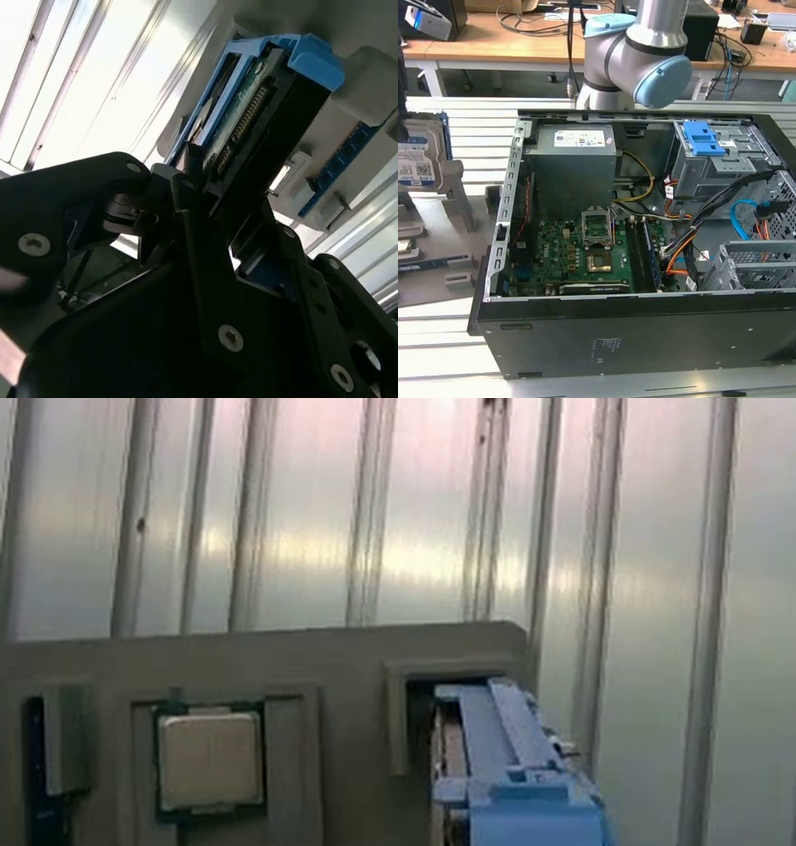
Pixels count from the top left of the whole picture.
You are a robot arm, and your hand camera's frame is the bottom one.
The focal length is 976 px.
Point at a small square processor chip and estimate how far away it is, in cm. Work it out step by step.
Pixel: (206, 761)
Endpoints: (208, 710), (212, 813)
Span in the image = √((212 - 208)² + (813 - 710)²) = 103 px
True span ≈ 3.3 cm
Distance = focal length × true span / span in the image = 976 × 3.3 / 103 = 31.3 cm
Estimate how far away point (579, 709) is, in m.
0.336
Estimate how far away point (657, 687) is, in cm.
33.6
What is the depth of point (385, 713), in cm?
32.2
